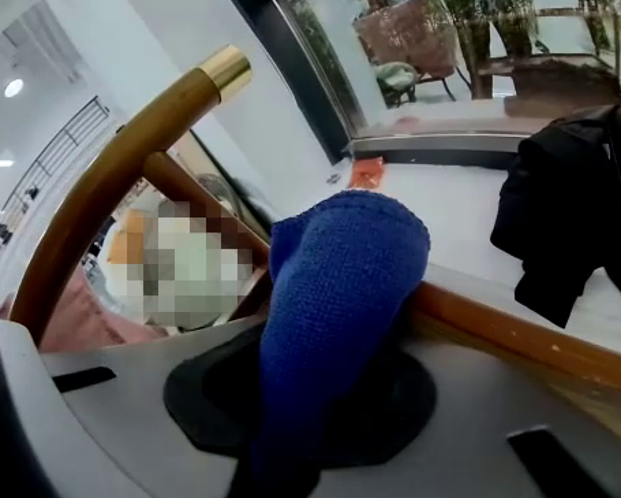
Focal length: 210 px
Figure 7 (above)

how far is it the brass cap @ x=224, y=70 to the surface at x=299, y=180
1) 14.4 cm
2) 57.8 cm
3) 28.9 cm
2)
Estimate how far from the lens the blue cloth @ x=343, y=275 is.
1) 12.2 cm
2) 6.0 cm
2)
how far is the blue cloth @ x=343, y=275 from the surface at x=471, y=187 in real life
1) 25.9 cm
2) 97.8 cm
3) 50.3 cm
3)
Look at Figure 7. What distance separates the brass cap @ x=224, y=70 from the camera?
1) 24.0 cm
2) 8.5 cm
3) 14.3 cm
2)
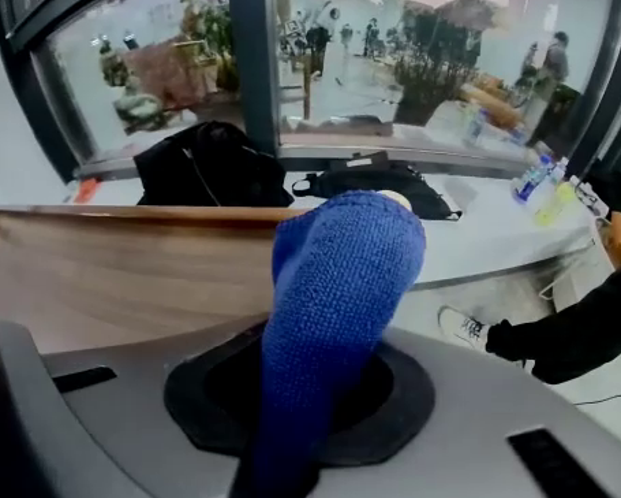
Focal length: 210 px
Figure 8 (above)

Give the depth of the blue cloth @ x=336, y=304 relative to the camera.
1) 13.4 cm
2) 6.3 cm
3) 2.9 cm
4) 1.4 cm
2)
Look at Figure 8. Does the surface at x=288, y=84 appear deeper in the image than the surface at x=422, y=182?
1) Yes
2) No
2)
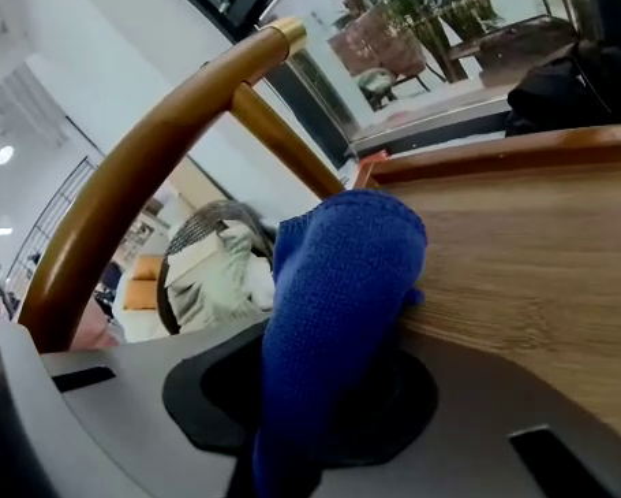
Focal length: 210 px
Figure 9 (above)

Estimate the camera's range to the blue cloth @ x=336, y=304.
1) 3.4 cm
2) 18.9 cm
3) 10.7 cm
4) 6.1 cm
4)
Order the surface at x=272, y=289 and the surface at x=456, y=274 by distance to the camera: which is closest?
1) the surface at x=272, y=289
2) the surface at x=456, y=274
2)
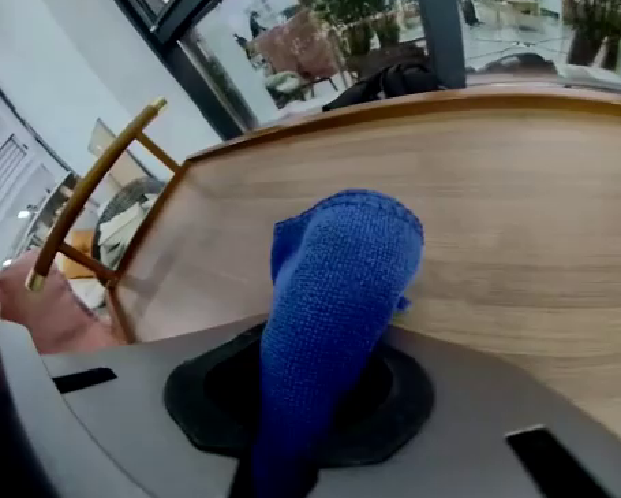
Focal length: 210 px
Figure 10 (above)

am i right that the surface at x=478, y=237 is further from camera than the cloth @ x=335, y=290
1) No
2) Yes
2)
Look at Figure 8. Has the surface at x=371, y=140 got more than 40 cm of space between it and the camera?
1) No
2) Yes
2)
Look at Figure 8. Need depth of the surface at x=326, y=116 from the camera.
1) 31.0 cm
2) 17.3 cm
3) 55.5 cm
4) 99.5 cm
3)
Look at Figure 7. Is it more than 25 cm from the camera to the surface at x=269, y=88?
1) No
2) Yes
2)
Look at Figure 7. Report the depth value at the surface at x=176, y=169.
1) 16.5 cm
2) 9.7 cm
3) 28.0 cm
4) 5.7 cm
2)
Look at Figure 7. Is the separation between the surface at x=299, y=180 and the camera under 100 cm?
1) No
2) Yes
2)
